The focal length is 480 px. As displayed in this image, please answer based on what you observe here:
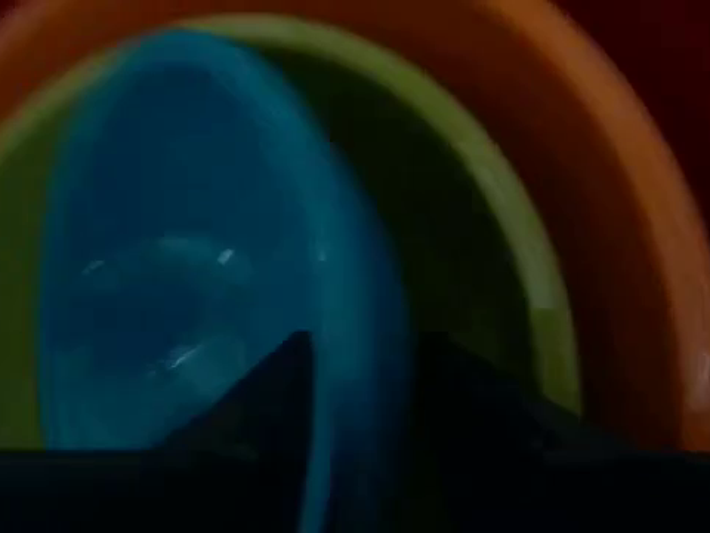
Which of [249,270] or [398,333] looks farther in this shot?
[249,270]

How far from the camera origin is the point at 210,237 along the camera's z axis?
5.49 inches

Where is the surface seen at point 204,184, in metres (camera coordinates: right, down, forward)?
(-0.042, -0.023, 0.133)

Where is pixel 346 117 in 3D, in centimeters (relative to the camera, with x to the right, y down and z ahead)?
(-0.2, -3.8, 12.1)

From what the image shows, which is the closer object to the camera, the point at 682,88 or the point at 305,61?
the point at 682,88

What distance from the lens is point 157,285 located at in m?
0.143

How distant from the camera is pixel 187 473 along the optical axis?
3.4 cm

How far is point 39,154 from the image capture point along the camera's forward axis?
147 mm

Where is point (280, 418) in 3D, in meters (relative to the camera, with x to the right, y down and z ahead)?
(-0.010, 0.021, 0.066)

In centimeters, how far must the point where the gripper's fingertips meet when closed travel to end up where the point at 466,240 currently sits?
3.3

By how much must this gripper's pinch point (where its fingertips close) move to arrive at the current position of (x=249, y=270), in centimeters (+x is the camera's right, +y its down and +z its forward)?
(-3.5, -1.9, 2.5)

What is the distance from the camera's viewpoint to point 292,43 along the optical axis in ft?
0.387

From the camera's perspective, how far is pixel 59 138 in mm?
144

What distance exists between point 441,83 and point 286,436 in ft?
0.286

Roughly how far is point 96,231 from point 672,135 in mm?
148

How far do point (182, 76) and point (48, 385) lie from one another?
100 mm

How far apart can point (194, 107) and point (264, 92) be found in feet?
0.089

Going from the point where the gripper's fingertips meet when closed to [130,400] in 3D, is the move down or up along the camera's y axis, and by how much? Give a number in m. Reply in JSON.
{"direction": "down", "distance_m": 0.020}

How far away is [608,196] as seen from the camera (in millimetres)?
89

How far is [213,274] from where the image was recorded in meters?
0.140

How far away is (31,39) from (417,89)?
0.396 ft

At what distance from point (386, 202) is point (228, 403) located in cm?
7.1

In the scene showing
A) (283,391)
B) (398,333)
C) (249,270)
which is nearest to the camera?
(283,391)

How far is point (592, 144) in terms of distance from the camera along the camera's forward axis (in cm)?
9.0

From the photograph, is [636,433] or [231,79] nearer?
[636,433]

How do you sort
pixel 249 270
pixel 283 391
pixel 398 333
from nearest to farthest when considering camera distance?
pixel 283 391, pixel 398 333, pixel 249 270

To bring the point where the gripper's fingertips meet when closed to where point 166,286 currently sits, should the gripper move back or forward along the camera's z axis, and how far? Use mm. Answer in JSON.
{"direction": "forward", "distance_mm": 33}
